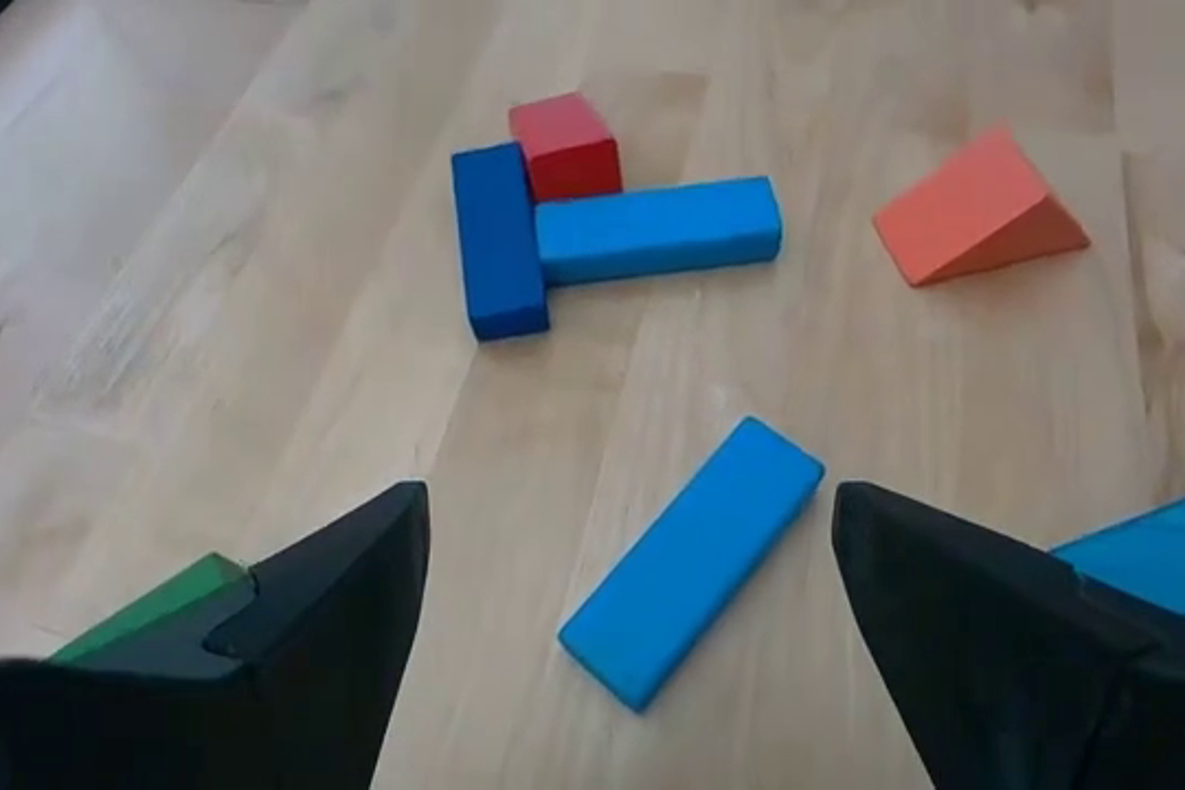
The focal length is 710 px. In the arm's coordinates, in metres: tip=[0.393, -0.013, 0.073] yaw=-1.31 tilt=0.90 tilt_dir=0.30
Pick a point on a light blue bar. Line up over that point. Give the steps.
Light blue bar: pixel (694, 562)
Going straight down, the gripper lands at: (622, 631)
Offset right in the image ≈ 0.018 m
Offset up in the image ≈ 0.015 m
Image right, in the arm's axes = (cos(yaw), sin(yaw)) = (cos(-1.31), sin(-1.31)) = (0.258, -0.966)
Image up, in the arm's axes = (-sin(yaw), cos(yaw)) = (0.966, 0.258)
Move = offset right × image right + offset up × image up = 0.018 × (0.258, -0.966) + 0.015 × (0.966, 0.258) = (0.019, -0.014) m
Target = tip + move = (0.393, -0.013) + (0.019, -0.014) = (0.412, -0.027) m
Distance to move = √(0.019² + (-0.014)²) = 0.024 m
Already lined up (within 0.02 m)? 0.024 ≥ 0.02, so no
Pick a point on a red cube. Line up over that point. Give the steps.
Red cube: pixel (567, 145)
Going straight down, the gripper lands at: (622, 631)
Offset right in the image ≈ -0.010 m
Offset up in the image ≈ 0.148 m
Image right, in the arm's axes = (cos(yaw), sin(yaw)) = (cos(-1.31), sin(-1.31)) = (0.258, -0.966)
Image up, in the arm's axes = (-sin(yaw), cos(yaw)) = (0.966, 0.258)
Move = offset right × image right + offset up × image up = -0.010 × (0.258, -0.966) + 0.148 × (0.966, 0.258) = (0.140, 0.048) m
Target = tip + move = (0.393, -0.013) + (0.140, 0.048) = (0.533, 0.035) m
Distance to move = √(0.140² + 0.048²) = 0.148 m
Already lined up (within 0.02 m)? 0.148 ≥ 0.02, so no
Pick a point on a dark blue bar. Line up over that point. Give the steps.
Dark blue bar: pixel (497, 242)
Going straight down, the gripper lands at: (622, 631)
Offset right in the image ≈ -0.033 m
Offset up in the image ≈ 0.120 m
Image right, in the arm's axes = (cos(yaw), sin(yaw)) = (cos(-1.31), sin(-1.31)) = (0.258, -0.966)
Image up, in the arm's axes = (-sin(yaw), cos(yaw)) = (0.966, 0.258)
Move = offset right × image right + offset up × image up = -0.033 × (0.258, -0.966) + 0.120 × (0.966, 0.258) = (0.107, 0.063) m
Target = tip + move = (0.393, -0.013) + (0.107, 0.063) = (0.500, 0.050) m
Distance to move = √(0.107² + 0.063²) = 0.124 m
Already lined up (within 0.02 m)? 0.124 ≥ 0.02, so no
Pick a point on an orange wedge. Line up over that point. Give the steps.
Orange wedge: pixel (977, 207)
Going straight down, the gripper lands at: (622, 631)
Offset right in the image ≈ 0.110 m
Offset up in the image ≈ 0.115 m
Image right, in the arm's axes = (cos(yaw), sin(yaw)) = (cos(-1.31), sin(-1.31)) = (0.258, -0.966)
Image up, in the arm's axes = (-sin(yaw), cos(yaw)) = (0.966, 0.258)
Move = offset right × image right + offset up × image up = 0.110 × (0.258, -0.966) + 0.115 × (0.966, 0.258) = (0.139, -0.077) m
Target = tip + move = (0.393, -0.013) + (0.139, -0.077) = (0.532, -0.090) m
Distance to move = √(0.139² + (-0.077)²) = 0.159 m
Already lined up (within 0.02 m)? 0.159 ≥ 0.02, so no
